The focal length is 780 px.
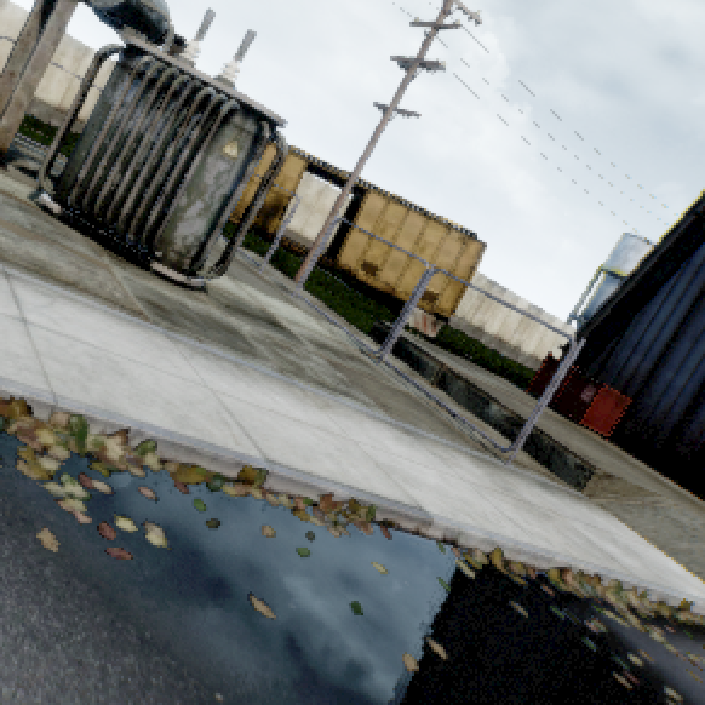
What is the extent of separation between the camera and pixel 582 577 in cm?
883

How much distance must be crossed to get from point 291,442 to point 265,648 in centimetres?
309

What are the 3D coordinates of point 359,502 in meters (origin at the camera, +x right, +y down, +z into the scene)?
(0.03, 1.27, 6.81)

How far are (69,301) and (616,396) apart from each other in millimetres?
15394

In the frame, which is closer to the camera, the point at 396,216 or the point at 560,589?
the point at 560,589

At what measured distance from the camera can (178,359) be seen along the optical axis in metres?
7.65

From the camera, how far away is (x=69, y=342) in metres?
6.28

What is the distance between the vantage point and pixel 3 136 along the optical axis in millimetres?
12888

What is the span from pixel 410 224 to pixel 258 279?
1362 centimetres

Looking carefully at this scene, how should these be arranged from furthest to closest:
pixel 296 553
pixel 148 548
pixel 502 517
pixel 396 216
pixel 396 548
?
pixel 396 216
pixel 502 517
pixel 396 548
pixel 296 553
pixel 148 548

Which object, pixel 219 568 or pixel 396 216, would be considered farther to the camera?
pixel 396 216

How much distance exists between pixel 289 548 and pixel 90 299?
12.9 ft

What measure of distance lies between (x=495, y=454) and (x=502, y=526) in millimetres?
4218

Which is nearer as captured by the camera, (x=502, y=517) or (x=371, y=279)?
(x=502, y=517)

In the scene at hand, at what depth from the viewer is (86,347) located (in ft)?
21.0

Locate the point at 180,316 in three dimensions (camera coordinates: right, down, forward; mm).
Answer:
(-2203, -472, 9622)

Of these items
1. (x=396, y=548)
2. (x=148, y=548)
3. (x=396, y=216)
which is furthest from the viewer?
(x=396, y=216)

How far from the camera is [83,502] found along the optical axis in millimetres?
4456

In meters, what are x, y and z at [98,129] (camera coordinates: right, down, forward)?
(-3.86, -3.38, 11.15)

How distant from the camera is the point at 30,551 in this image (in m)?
3.74

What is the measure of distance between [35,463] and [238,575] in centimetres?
140

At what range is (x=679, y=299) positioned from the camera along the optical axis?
20540 mm

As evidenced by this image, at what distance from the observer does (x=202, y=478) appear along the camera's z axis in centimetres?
570
